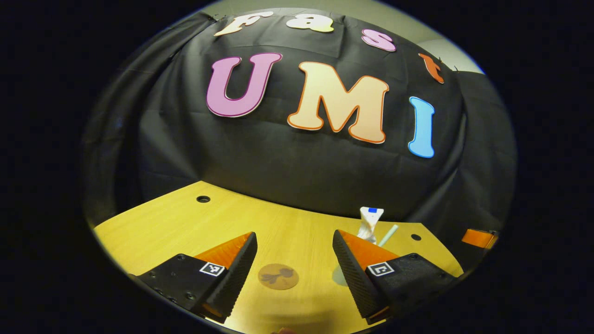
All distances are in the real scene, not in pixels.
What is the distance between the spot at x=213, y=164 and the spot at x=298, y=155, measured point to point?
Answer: About 35.9 cm
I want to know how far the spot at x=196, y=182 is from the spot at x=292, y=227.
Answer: About 51.0 cm
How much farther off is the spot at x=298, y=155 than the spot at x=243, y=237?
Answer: About 38.1 cm
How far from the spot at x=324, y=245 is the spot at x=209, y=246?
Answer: About 30.1 cm
